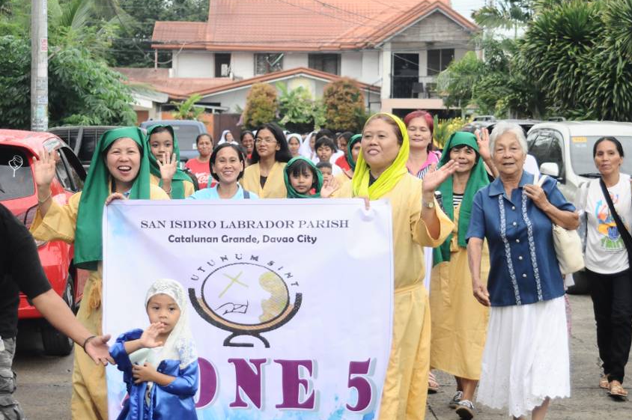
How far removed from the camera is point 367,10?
54.6 metres

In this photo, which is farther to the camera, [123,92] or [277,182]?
[123,92]

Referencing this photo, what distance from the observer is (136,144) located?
5280 mm

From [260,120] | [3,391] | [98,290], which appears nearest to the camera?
[3,391]

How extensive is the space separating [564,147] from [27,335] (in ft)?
22.2

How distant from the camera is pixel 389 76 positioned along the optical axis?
151 ft

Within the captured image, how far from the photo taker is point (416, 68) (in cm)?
4655

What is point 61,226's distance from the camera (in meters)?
5.16

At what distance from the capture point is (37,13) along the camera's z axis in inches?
618

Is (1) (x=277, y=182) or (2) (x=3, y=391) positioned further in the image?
(1) (x=277, y=182)

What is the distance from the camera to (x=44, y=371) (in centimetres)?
758

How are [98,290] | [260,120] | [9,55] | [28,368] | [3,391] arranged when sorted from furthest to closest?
[260,120] → [9,55] → [28,368] → [98,290] → [3,391]

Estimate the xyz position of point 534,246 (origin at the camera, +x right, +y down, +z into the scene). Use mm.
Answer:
(1262, 212, 5685)

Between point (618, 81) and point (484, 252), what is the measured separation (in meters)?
12.1

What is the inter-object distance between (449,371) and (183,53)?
44805 mm

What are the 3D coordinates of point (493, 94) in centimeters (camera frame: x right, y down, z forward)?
(439, -285, 2429)

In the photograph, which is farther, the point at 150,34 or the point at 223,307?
the point at 150,34

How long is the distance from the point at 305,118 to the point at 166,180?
1222 inches

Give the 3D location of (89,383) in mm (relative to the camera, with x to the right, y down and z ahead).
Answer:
(-1182, 906, 5083)

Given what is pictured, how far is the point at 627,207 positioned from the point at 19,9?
2616 centimetres

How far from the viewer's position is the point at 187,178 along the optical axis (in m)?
8.35

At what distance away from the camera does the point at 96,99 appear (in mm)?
20647

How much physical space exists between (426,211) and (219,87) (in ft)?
129
